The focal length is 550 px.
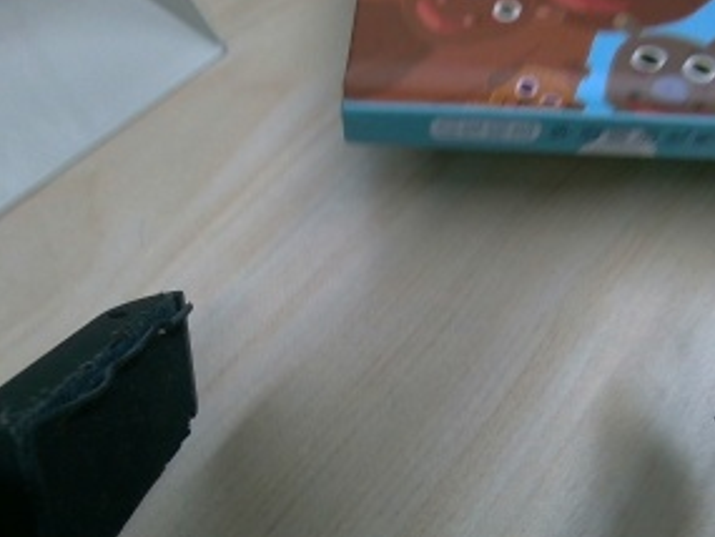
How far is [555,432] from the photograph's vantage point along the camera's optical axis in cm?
10.3

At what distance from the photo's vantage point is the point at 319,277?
4.83 inches

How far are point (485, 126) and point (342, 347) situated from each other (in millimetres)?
53

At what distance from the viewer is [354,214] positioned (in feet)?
0.427

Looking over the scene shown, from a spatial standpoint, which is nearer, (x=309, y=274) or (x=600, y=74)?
(x=600, y=74)

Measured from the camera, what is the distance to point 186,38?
159 mm

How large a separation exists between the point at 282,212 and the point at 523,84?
2.45 inches

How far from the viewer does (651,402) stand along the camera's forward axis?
4.09 inches

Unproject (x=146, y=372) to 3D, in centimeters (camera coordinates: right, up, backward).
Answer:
(-2.8, -1.4, -7.5)

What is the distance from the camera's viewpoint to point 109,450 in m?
0.067

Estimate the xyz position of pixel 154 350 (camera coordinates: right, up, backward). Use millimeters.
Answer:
(-27, -11, -77)

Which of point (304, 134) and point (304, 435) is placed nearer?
point (304, 435)

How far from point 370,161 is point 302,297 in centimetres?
4.0

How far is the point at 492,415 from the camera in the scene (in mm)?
105

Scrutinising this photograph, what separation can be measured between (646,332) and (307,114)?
3.88 inches

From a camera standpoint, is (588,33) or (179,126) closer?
(588,33)

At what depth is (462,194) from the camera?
13.1 centimetres

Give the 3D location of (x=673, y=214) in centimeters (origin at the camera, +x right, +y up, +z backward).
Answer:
(7.6, 1.3, -12.4)

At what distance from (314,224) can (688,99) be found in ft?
0.266

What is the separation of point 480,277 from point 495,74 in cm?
4.3

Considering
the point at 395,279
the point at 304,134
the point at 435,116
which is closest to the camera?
the point at 435,116

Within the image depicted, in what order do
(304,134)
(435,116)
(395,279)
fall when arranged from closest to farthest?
(435,116)
(395,279)
(304,134)

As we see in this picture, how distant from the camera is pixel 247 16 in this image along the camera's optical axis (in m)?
0.165
